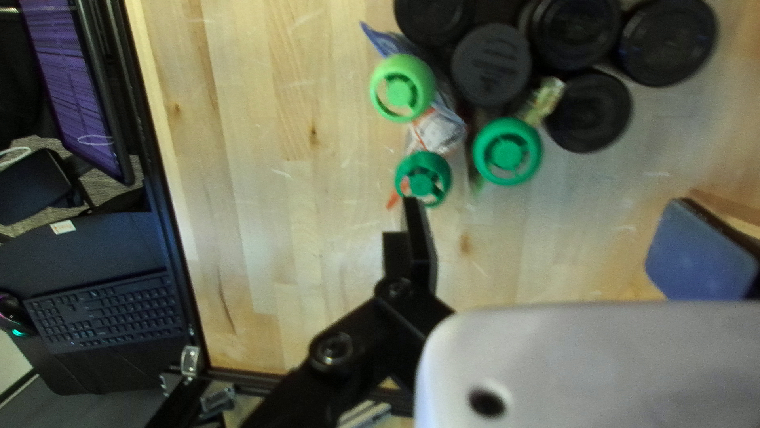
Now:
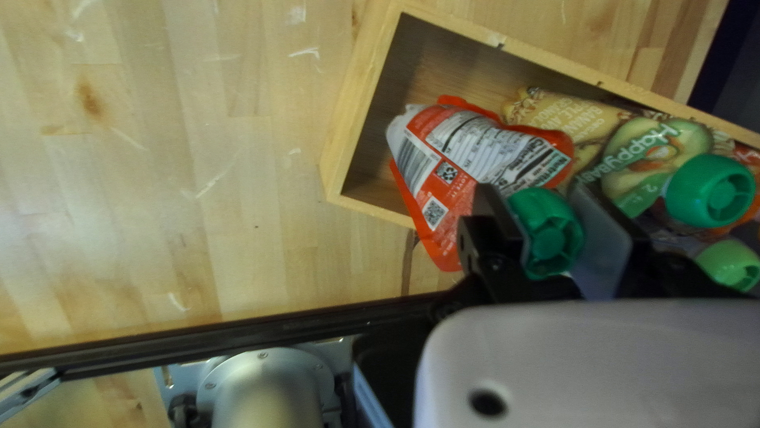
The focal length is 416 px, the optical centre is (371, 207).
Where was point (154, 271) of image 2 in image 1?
hidden
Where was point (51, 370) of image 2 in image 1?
[389, 405]
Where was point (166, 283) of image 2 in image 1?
hidden
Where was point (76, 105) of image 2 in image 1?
[457, 246]
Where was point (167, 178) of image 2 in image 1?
[496, 296]
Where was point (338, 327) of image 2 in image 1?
out of view
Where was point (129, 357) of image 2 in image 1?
hidden
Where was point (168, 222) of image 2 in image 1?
hidden
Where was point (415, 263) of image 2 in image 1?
hidden
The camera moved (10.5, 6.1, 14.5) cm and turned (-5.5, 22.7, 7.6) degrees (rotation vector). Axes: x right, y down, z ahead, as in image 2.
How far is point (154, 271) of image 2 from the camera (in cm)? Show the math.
Match in image 1: hidden, so can't triangulate
Depth: about 32.4 cm
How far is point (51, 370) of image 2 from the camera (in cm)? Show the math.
Match in image 1: (389, 405)
Lens distortion: small
Without the rotation = (389, 405) rotated by (5.5, -22.7, -7.6) degrees = (246, 373)
Shift in x = 246 - 51 = 195 px
Pixels from centre = 246 - 371 = -125 px
Depth = (focal length * move right - pixels from centre * move ahead) / shift = (416 * 10.5 - (-125) * 14.5) / 195 = (4368 - (-1812.5)) / 195 = 6180.5 / 195 = 31.7 cm
